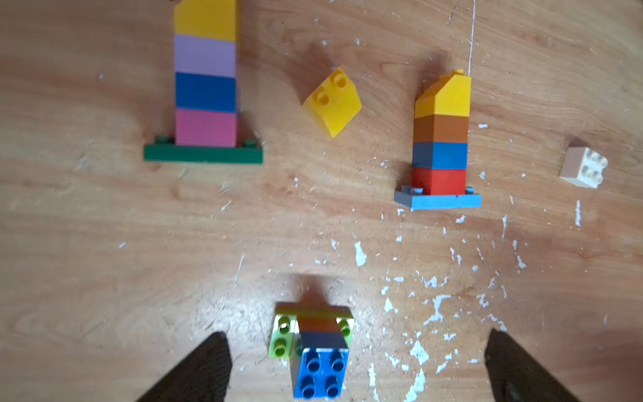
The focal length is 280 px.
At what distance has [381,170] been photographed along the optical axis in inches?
9.10

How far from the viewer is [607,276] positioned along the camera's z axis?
30.4 centimetres

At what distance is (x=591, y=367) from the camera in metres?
0.318

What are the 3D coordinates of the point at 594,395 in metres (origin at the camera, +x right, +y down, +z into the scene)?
(0.338, 0.226, 0.325)

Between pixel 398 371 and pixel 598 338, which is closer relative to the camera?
pixel 398 371

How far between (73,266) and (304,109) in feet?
0.574

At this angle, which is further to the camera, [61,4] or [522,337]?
[522,337]

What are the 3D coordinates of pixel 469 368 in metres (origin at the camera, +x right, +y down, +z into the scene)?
(0.149, 0.157, 0.278)

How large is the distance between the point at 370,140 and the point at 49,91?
0.204 meters

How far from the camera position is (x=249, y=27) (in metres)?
0.198

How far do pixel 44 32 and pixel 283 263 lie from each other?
19.5cm

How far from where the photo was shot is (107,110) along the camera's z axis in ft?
0.627

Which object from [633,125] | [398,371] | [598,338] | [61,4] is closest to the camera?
[61,4]

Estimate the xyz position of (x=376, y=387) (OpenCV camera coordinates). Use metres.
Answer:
(0.050, 0.156, 0.258)

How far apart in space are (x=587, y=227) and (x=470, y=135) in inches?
7.47

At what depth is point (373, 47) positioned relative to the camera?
216 millimetres

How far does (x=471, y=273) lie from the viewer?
26.3 centimetres

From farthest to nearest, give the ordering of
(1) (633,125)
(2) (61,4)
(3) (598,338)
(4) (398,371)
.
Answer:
(3) (598,338), (1) (633,125), (4) (398,371), (2) (61,4)

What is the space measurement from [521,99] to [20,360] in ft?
1.378

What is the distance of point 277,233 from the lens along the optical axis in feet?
0.730

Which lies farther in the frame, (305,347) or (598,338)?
(598,338)

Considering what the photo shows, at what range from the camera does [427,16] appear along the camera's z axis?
0.220 metres

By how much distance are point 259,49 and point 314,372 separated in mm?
206
